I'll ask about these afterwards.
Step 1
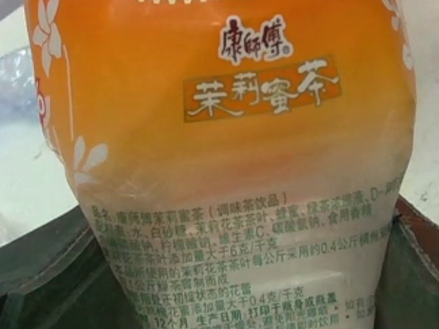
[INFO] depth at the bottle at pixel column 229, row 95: 9 cm.
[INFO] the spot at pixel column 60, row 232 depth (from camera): 10 cm.
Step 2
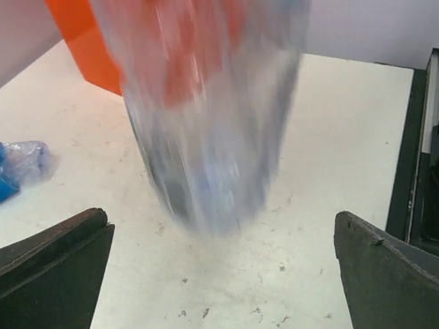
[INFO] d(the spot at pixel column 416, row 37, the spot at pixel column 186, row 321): 60 cm.
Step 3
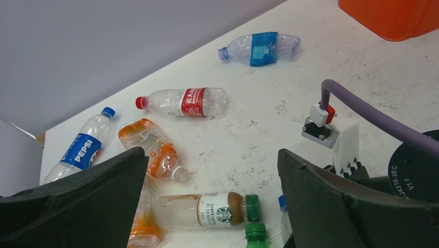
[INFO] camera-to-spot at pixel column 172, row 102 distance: 51 cm.
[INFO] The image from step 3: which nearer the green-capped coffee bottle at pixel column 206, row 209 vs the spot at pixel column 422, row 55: The green-capped coffee bottle at pixel column 206, row 209.
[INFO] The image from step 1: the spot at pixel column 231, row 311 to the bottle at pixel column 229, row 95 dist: 4 cm.
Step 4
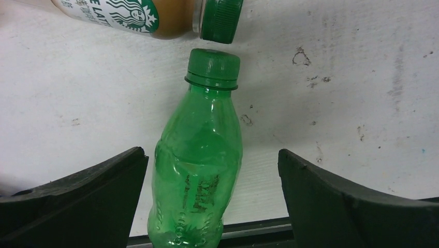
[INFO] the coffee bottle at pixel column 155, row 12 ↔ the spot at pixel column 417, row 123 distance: 20 cm.
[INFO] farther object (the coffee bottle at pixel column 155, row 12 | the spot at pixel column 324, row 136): The spot at pixel column 324, row 136.
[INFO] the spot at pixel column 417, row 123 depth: 17 cm.
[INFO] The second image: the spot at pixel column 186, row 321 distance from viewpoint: 39 cm.
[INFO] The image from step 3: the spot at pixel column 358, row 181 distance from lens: 23 cm.
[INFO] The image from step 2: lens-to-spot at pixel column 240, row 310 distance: 39 cm.
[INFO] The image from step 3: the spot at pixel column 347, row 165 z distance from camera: 23 cm.
